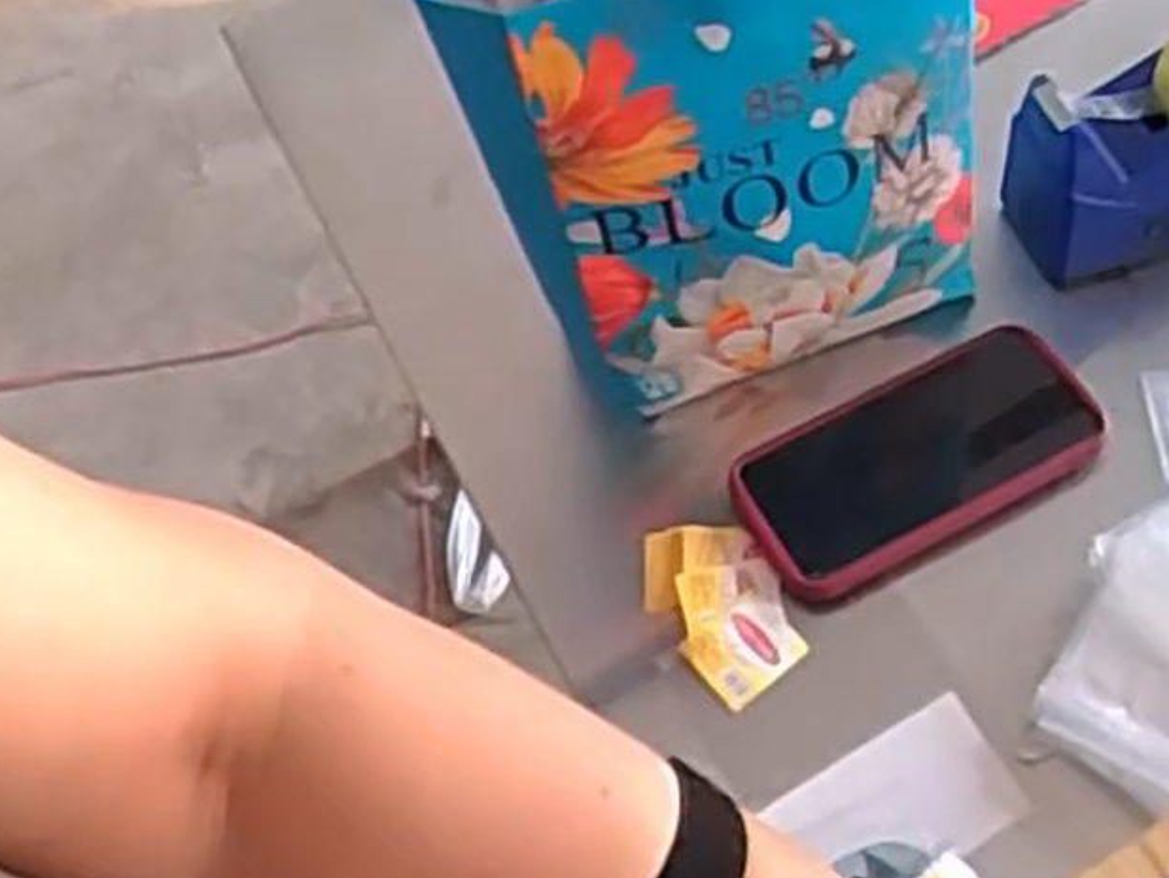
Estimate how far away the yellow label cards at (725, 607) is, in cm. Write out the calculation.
Endpoints: (658, 531), (773, 686)
Physical size ≈ 8.6 cm
Size in pixels = √((773 - 658)² + (686 - 531)²) = 193 px
Focal length ≈ 1470 px
Distance = focal length × physical size / size in pixels = 1470 × 8.6 / 193 = 65.5 cm
